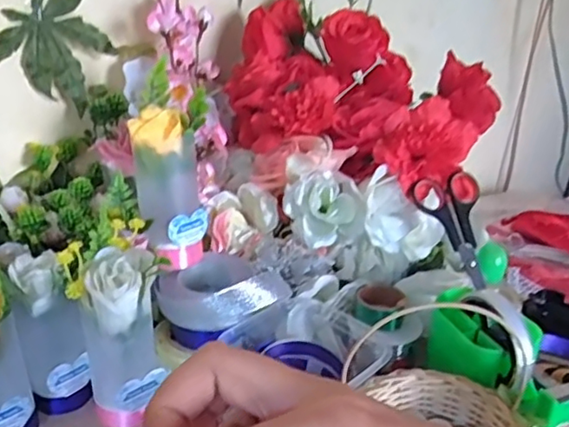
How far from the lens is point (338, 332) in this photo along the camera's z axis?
54.0cm

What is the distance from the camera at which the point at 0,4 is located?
0.51 meters

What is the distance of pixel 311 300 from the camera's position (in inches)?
21.53

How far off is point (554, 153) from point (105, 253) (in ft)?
3.60

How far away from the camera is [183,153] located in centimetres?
51.2

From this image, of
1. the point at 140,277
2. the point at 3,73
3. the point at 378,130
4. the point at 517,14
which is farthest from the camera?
the point at 517,14

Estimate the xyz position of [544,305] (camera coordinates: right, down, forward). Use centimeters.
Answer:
(27.2, 9.6, 63.0)

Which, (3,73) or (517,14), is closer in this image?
(3,73)

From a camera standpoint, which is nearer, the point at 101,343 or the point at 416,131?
the point at 101,343

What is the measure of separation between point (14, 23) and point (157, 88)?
0.13 m

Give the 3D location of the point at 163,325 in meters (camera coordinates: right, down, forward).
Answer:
(-0.106, 0.098, 0.523)

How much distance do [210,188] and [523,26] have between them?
37.77 inches

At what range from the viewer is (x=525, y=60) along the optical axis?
133.7 centimetres

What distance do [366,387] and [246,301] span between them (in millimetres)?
117

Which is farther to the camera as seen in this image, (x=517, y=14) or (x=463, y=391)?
(x=517, y=14)

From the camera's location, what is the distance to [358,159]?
60.4 centimetres

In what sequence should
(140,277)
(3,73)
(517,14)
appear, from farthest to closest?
(517,14) > (3,73) > (140,277)

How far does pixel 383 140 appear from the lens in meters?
0.58

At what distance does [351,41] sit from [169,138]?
21.3 centimetres

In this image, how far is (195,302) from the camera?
500 millimetres

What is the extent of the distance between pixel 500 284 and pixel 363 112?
0.800 ft

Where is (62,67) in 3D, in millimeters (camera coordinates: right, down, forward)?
(-201, -132, 550)

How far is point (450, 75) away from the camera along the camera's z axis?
0.63 metres
